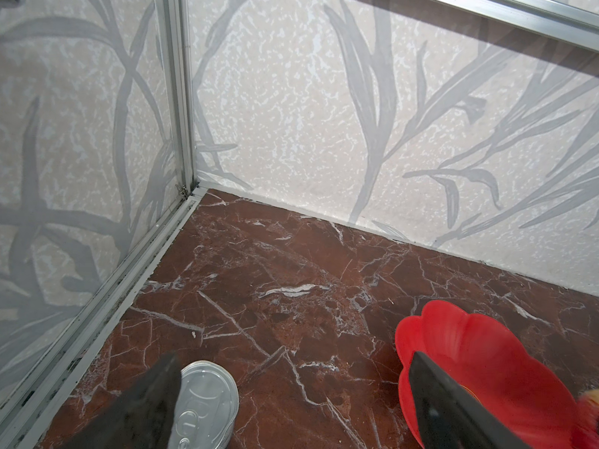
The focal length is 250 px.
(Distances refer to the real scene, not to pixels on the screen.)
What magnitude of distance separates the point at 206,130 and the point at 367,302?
0.439 meters

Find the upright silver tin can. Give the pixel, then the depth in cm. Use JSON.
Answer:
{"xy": [206, 404], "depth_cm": 24.2}

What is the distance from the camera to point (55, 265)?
0.314 m

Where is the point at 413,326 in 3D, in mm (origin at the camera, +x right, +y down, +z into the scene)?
(165, 139, 370)

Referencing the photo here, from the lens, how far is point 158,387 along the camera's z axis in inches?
3.12

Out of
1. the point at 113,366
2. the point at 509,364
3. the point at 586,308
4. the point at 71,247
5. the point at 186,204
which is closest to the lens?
the point at 113,366

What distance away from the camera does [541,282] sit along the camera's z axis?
57.8cm

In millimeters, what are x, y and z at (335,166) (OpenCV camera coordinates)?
(74, -112, 524)

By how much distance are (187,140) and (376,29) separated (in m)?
0.378

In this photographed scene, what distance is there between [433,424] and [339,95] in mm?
451

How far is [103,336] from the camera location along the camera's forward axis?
1.022 feet

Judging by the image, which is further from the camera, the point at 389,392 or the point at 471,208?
the point at 471,208

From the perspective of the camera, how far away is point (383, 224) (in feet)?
1.947

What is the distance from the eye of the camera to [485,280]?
543 millimetres

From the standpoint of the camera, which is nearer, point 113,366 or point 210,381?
point 210,381

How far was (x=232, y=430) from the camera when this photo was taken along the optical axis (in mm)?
262

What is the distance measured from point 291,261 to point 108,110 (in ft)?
1.128

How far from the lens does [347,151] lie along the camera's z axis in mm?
500
